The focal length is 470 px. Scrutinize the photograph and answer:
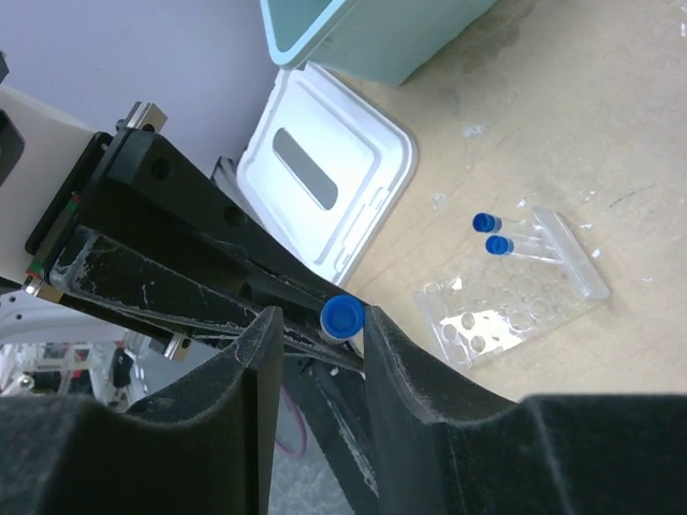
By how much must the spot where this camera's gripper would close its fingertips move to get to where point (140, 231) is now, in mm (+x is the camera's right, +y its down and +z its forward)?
(-67, -27, 17)

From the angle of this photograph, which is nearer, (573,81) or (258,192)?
(573,81)

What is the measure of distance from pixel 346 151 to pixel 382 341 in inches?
17.48

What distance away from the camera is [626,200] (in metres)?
0.332

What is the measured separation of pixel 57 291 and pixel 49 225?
0.076 feet

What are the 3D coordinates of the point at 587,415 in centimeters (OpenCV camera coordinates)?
(1.8, 1.2, 3.4)

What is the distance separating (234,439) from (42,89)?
0.665m

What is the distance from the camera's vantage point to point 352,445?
1.619 ft

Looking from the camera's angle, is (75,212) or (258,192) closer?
(75,212)

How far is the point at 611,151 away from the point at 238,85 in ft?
1.754

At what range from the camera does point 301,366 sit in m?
0.566

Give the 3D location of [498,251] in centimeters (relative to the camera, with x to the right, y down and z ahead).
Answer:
(10.2, -0.4, 31.2)

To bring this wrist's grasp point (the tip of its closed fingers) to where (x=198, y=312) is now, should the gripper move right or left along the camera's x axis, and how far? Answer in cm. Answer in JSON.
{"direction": "left", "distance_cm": 4.7}

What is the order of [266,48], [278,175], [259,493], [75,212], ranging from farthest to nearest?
[266,48] → [278,175] → [75,212] → [259,493]

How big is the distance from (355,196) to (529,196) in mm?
190

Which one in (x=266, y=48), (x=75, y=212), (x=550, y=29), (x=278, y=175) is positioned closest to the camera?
(x=75, y=212)

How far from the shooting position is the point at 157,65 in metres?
0.623

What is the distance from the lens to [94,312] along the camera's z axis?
0.178 meters

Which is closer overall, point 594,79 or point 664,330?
point 664,330

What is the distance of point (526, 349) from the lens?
1.228 ft

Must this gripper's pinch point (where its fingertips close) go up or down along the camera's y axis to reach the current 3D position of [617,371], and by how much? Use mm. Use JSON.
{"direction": "down", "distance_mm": 62}

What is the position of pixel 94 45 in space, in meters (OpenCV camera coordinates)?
(-0.311, -0.265, 0.570)

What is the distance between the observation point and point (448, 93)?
0.451 metres

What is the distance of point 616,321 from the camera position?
1.081 feet

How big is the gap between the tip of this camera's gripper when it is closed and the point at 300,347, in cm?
4.6

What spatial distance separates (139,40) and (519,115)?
1.584 ft

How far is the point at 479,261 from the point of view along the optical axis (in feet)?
1.352
